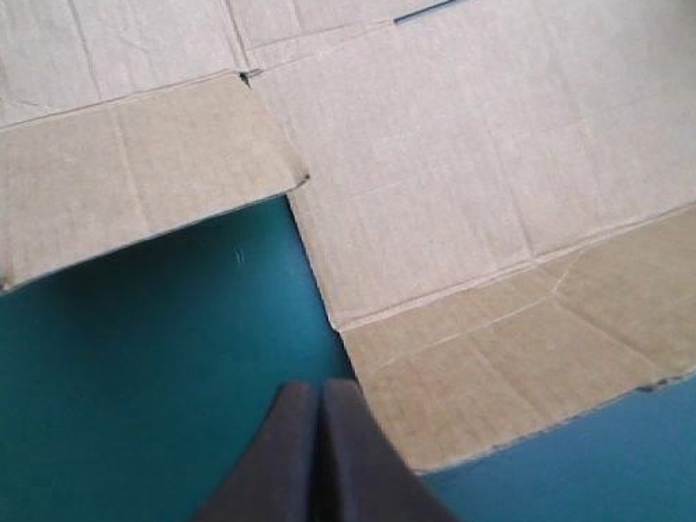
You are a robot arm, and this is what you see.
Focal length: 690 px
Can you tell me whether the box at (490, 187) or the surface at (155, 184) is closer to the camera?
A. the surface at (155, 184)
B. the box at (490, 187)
A

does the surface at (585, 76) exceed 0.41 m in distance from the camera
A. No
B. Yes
A

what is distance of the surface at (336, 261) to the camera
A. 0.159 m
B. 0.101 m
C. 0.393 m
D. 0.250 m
D

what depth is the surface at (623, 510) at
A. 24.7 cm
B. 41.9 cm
A

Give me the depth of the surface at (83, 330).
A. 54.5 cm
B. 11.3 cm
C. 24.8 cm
C

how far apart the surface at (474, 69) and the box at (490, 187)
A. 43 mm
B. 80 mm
A

